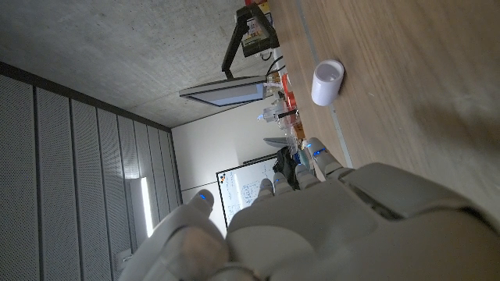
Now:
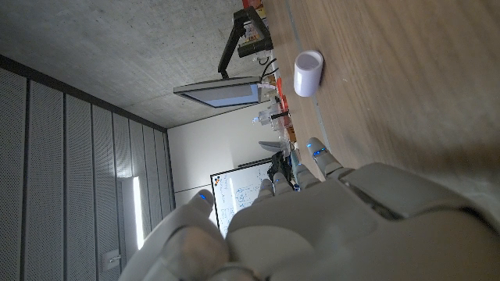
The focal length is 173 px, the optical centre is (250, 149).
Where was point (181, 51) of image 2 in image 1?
[183, 51]
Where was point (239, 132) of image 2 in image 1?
[243, 128]
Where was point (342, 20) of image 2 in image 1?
[370, 35]
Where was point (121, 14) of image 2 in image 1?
[122, 16]
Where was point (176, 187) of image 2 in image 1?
[182, 186]
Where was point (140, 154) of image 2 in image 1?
[146, 154]
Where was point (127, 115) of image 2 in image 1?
[132, 117]
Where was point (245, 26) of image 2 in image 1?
[248, 22]
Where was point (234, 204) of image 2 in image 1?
[241, 201]
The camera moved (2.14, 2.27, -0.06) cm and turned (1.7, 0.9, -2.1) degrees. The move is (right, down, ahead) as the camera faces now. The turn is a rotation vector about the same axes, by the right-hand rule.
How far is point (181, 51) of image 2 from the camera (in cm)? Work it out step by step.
Same point in image 1: (183, 51)
Lens distortion: small, but non-square pixels can throw off triangulation
Depth by eye: about 132.3 cm
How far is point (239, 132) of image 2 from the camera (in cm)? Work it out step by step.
Same point in image 1: (243, 128)
Lens distortion: small
With the camera's turn undone = (243, 128) rotated by (-1.7, -0.9, 2.1) degrees = (241, 133)
Disparity in x = 241 - 239 = 2 px, too small to triangulate
Depth by eye: about 240.2 cm
